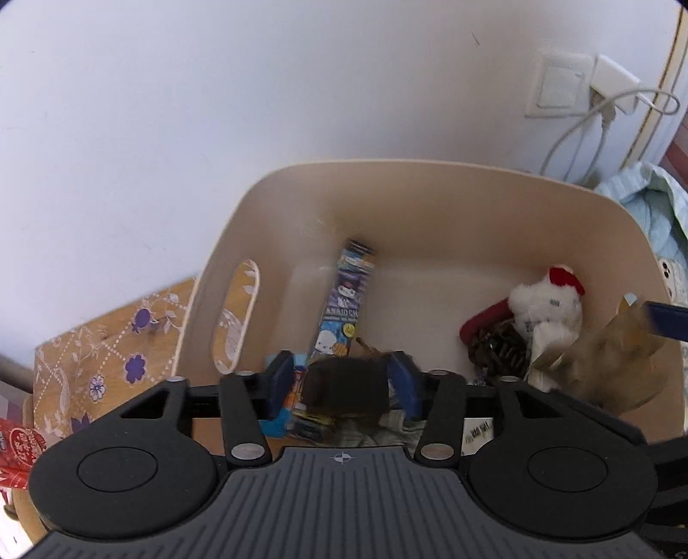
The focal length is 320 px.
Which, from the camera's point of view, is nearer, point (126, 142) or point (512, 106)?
point (126, 142)

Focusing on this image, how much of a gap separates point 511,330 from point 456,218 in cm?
9.6

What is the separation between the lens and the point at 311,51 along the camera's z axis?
178 millimetres

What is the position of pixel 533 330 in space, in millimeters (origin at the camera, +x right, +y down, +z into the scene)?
(140, 33, 208)

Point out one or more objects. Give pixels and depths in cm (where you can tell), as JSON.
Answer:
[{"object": "beige plastic bin", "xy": [430, 206], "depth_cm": 21.6}, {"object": "red packet", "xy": [16, 447]}, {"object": "cartoon-print stick pack", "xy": [346, 301], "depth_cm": 23.7}, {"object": "red cap", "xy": [565, 278], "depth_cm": 22.1}, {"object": "blurred black block", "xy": [346, 389]}]

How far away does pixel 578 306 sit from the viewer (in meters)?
0.209

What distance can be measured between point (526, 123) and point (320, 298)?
29.5 centimetres

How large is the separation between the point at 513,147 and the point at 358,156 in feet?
0.628

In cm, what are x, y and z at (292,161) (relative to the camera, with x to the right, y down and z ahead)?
(-4.5, -10.3, 25.0)

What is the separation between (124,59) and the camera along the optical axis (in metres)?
0.130

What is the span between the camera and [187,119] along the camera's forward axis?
18.8 cm

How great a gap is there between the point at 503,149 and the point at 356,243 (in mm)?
215

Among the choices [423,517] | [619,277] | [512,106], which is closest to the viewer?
[423,517]

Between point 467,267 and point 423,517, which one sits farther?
point 467,267

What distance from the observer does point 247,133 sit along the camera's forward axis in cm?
21.6

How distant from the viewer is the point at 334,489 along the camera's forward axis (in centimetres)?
5.1

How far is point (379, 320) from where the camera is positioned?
25.4 centimetres

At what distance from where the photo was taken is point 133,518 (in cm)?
3.5
